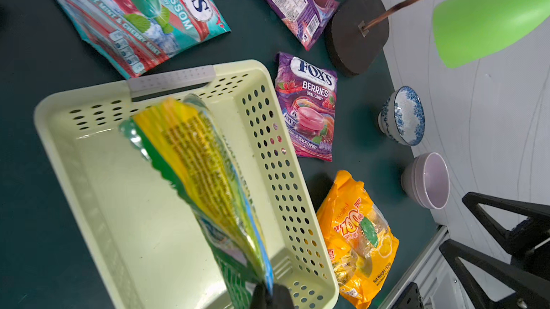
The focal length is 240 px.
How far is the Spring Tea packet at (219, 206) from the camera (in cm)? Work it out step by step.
Real span ≈ 7.2 cm
Endpoints: (155, 105), (272, 288)
Span in the image = √((272 - 155)² + (288 - 105)²) = 217 px
Depth = focal length · real span / span in the image = 240 · 7.2 / 217 = 8.0 cm
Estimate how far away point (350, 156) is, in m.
0.456
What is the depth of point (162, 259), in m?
0.266
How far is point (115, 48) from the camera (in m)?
0.248
